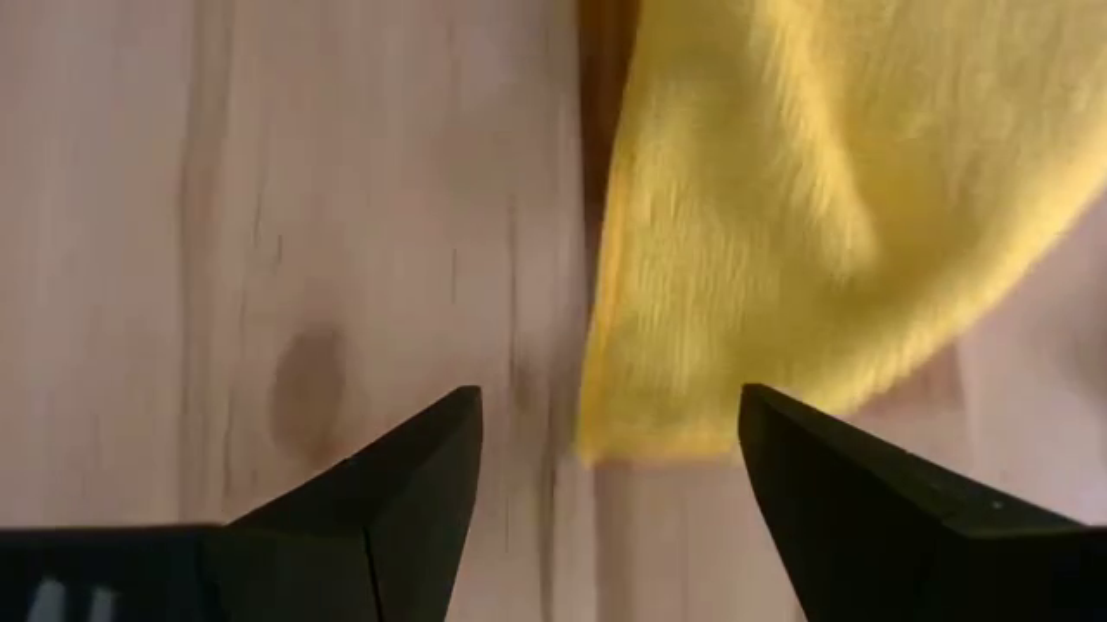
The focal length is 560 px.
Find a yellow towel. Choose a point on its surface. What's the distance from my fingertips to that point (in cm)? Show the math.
Where the fingertips would meet: at (619, 406), depth: about 10.9 cm
Yellow towel: at (858, 165), depth: about 13.0 cm
Forward = object depth - fingertip depth = 13.0 - 10.9 = 2.1 cm
Right of the fingertips: about 5.8 cm
Down from the fingertips: about -5.3 cm
Distance = sqrt(forward^2 + right^2 + down^2) = sqrt(2.1^2 + 5.8^2 + (-5.3)^2) = 8.1 cm
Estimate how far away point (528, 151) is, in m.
0.135
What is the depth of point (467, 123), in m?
0.136
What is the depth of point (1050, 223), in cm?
12.5
